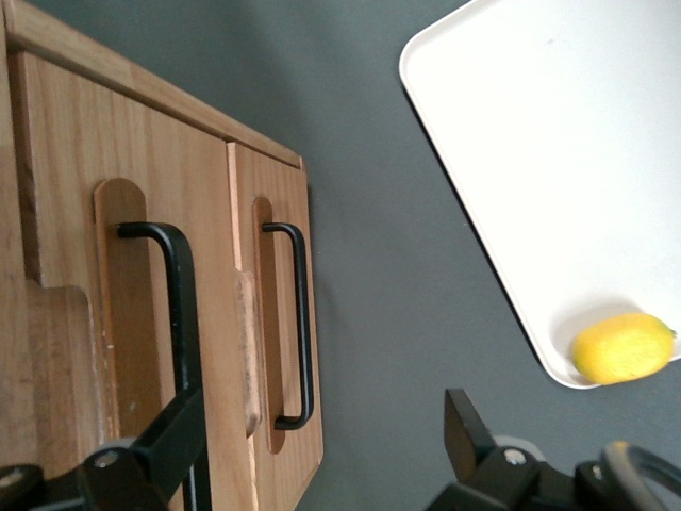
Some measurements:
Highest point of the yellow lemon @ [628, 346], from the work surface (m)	0.048
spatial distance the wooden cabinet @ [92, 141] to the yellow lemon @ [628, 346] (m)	0.410
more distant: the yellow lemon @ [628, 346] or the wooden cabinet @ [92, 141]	yellow lemon
